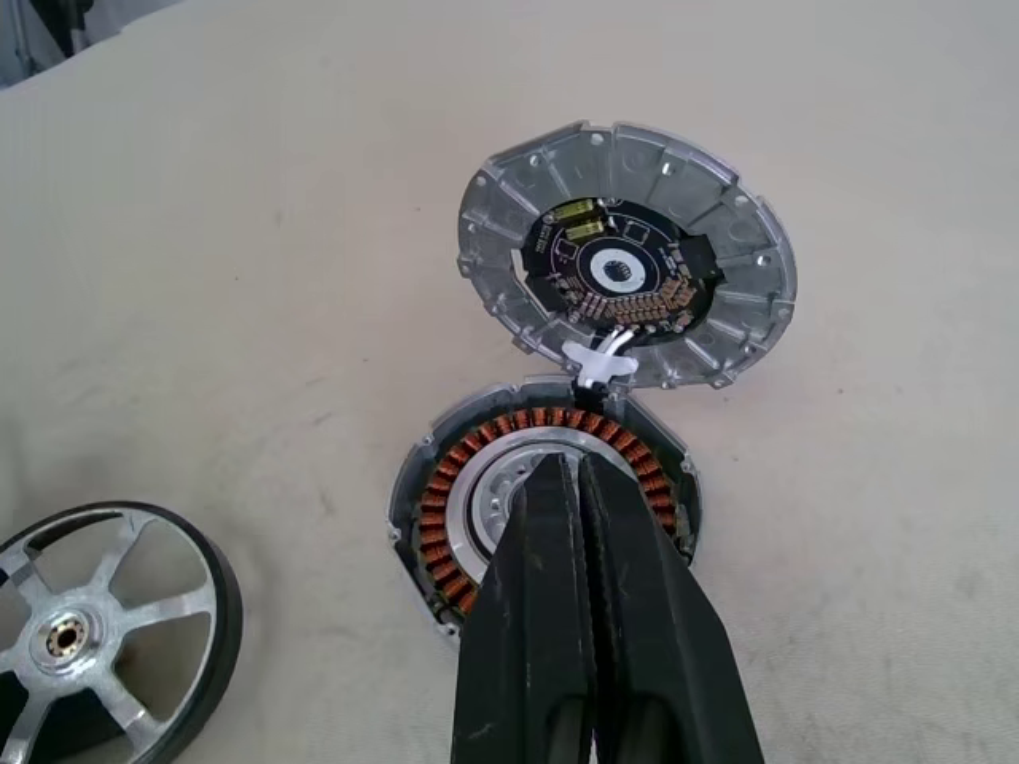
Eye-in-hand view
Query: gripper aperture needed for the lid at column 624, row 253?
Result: approx. 9.0 cm
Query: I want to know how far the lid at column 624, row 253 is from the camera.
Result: approx. 16.9 cm
